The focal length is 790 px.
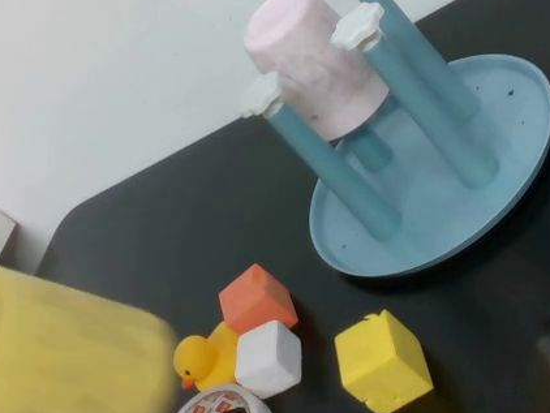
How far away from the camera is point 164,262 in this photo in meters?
0.708

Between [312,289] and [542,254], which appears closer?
[542,254]

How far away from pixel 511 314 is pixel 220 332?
0.208 m

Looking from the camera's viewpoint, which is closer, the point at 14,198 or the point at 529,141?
the point at 529,141

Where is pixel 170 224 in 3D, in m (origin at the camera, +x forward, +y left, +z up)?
(0.747, 0.100, -0.017)

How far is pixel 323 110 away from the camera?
1.610 ft

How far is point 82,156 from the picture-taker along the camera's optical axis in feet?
3.005

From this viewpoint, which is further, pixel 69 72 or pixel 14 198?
pixel 14 198

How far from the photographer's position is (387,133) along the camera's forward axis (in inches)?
22.72

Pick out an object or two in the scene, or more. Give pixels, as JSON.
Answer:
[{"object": "cup", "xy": [39, 382]}]

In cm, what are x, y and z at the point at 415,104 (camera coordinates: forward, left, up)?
(44.5, -7.9, 5.8)

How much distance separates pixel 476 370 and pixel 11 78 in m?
0.617

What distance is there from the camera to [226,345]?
537 millimetres

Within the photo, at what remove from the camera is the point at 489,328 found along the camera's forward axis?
424 mm

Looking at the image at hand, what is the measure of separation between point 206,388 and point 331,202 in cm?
15.9

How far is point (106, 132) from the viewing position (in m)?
0.880

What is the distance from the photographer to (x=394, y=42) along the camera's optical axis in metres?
0.471

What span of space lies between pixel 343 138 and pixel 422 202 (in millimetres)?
69
